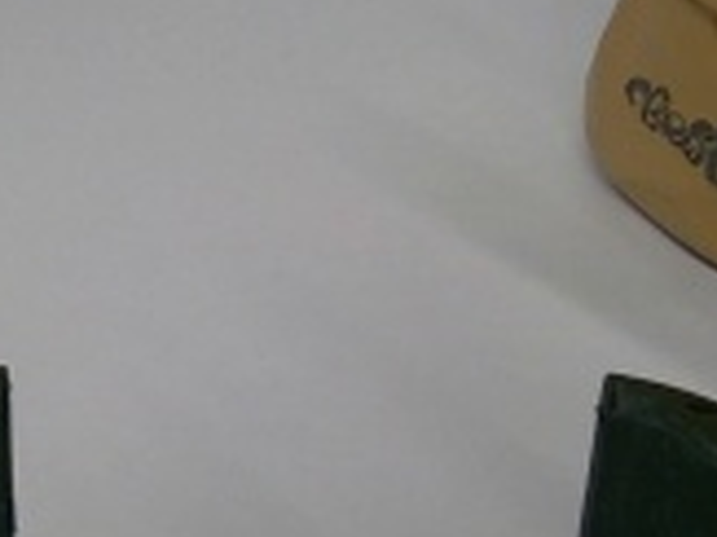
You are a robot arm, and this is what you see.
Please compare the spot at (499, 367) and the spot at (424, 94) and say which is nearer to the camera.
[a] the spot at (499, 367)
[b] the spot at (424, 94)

a

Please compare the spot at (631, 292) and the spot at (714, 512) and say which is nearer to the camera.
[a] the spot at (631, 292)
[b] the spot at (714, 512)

b

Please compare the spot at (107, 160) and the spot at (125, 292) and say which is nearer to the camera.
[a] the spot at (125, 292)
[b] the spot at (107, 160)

a

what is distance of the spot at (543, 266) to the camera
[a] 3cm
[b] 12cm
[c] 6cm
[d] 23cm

d

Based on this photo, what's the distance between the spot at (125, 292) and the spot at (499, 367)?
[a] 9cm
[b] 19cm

a

